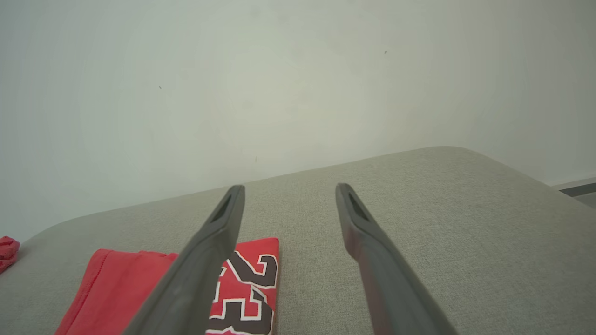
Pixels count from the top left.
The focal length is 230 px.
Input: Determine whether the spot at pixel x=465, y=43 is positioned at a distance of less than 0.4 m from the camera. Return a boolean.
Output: false
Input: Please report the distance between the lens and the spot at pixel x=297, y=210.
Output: 34.5 cm, roughly.
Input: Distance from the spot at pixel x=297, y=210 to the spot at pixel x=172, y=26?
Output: Looks like 54.2 cm.
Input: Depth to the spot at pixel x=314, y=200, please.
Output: 35.8 cm, roughly.
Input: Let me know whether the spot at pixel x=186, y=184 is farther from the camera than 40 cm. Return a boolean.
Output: true
